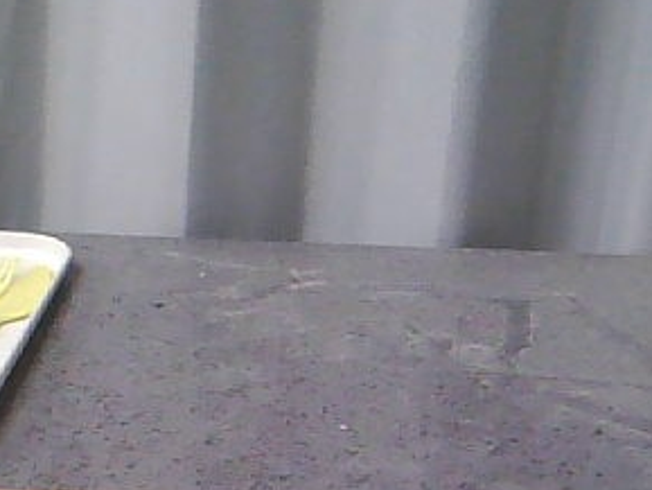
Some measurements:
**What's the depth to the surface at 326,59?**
It's 0.735 meters away.

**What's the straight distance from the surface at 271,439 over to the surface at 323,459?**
I'd say 0.028 meters.

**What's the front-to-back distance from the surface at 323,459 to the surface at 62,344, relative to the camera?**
Close to 0.093 meters.

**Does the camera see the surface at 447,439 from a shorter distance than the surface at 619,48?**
yes

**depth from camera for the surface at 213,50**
Looks like 0.713 meters.

